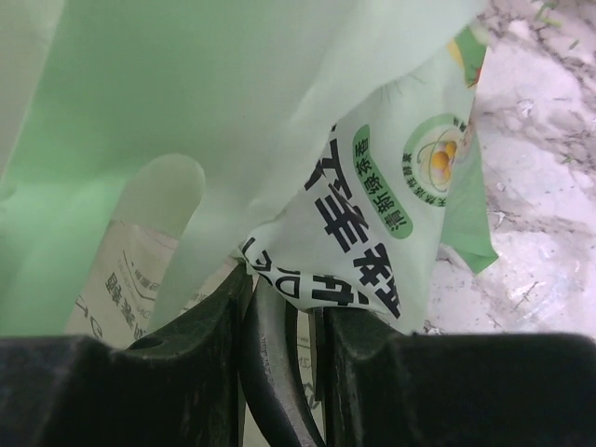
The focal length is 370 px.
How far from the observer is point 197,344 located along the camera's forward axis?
0.219ft

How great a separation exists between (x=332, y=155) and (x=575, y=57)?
21.0 cm

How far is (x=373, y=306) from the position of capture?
0.351 feet

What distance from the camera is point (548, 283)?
0.772 feet

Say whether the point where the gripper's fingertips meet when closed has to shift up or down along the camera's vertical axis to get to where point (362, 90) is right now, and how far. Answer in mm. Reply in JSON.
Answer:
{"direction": "up", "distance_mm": 53}

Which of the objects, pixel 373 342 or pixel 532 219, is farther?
pixel 532 219

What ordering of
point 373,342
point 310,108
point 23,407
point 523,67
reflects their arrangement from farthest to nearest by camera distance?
point 523,67 > point 310,108 > point 373,342 > point 23,407

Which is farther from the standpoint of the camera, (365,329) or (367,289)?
(367,289)

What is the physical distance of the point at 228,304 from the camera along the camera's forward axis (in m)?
0.098

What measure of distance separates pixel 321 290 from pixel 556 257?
206mm

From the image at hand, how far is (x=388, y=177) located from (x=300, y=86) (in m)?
0.051

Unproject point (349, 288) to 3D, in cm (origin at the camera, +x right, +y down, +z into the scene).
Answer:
(1.4, 1.8, 10.6)

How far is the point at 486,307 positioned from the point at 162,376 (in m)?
0.249

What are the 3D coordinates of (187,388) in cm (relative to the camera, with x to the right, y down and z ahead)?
(-1.7, 2.4, 5.4)

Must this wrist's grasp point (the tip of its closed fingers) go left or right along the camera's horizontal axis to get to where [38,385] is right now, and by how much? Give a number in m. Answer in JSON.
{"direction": "left", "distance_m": 0.016}

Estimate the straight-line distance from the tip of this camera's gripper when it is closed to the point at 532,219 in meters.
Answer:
0.182

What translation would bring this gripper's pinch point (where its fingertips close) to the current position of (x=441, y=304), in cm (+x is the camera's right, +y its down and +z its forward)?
(10.6, 3.7, 10.6)

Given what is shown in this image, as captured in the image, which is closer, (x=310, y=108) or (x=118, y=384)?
(x=118, y=384)

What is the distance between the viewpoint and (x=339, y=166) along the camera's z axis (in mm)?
119

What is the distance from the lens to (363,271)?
4.36 inches

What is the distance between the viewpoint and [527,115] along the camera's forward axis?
234 mm

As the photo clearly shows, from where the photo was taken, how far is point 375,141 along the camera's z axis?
129 mm

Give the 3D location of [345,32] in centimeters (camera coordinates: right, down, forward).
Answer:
(1.2, -4.9, 9.2)

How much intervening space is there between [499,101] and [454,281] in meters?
0.123

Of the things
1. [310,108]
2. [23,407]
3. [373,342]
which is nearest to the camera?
[23,407]

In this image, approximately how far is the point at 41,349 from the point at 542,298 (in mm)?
276

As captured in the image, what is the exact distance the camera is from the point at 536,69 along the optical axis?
0.232m
